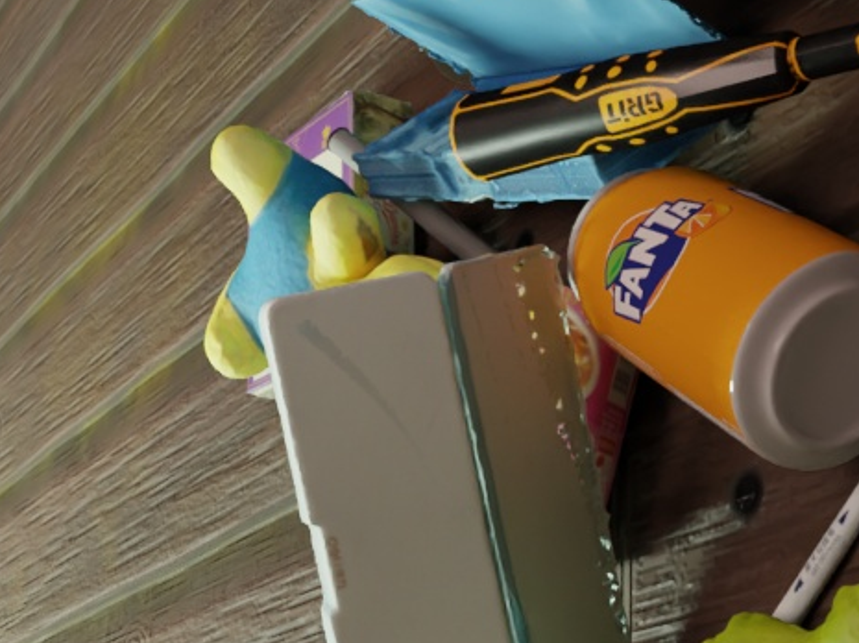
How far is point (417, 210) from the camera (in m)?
0.868
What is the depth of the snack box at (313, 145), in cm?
97.9
